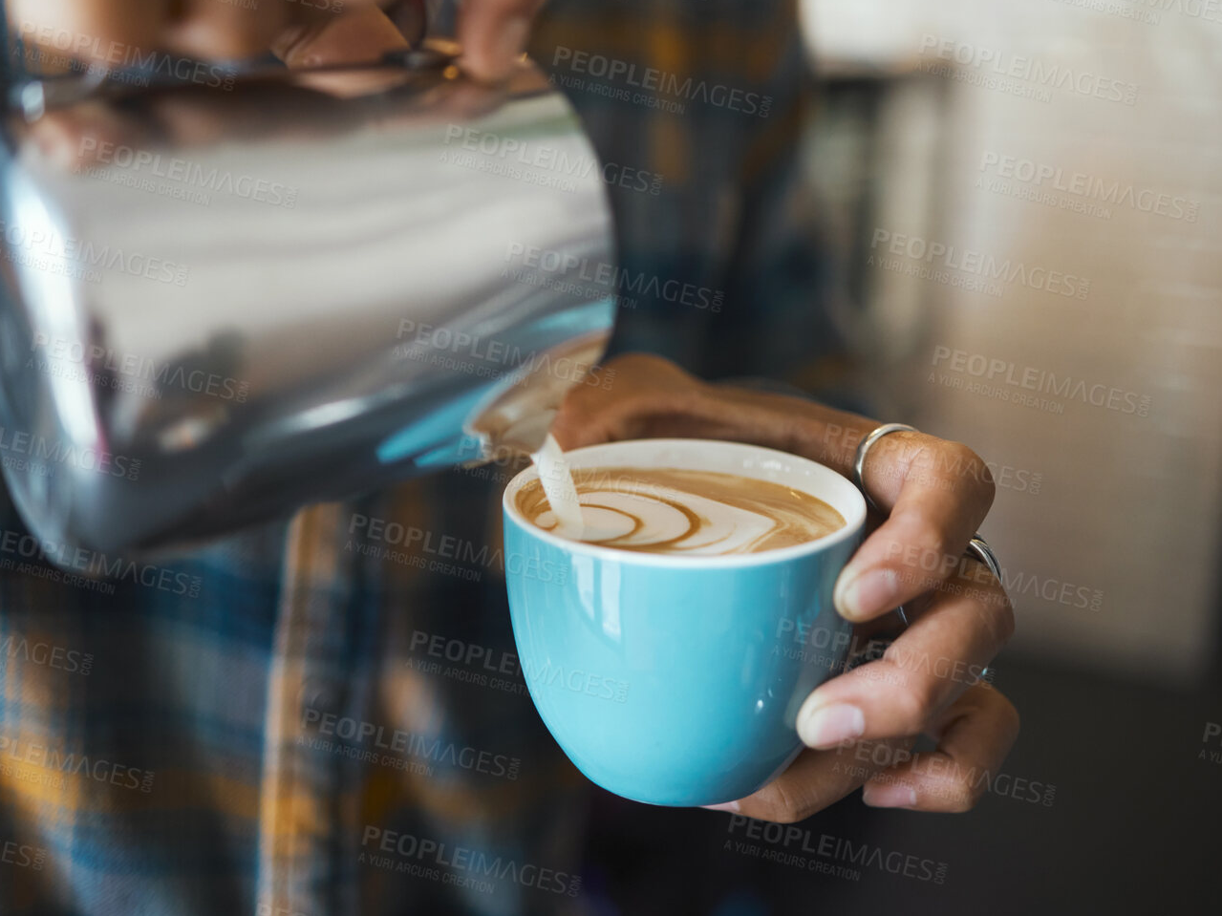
Input: Which has the larger depth value, the stainless steel milk pitcher or the cup rim? Answer in a sentence.
Output: Of the stainless steel milk pitcher and the cup rim, the one farther from the camera is the cup rim.
Input: Along whichever side is longest, how long is the cup rim? Roughly is fine. Answer in a sentence.
Output: Judging from the image, the cup rim is about 85 mm long.
Input: Based on this photo, what's the distance between the stainless steel milk pitcher located at (268, 287) and the blue ceramic cup located at (678, 635)? Roughly is fine. Answer in a sentence.
Output: The stainless steel milk pitcher located at (268, 287) and the blue ceramic cup located at (678, 635) sit about 134 mm from each other.
Input: check: width of the blue ceramic cup < 56 mm? True or false?
Output: False.
Input: Quick one: depth of the blue ceramic cup? Roughly is fine. Answer in a sentence.
Output: The photo places the blue ceramic cup at a depth of 314 mm.
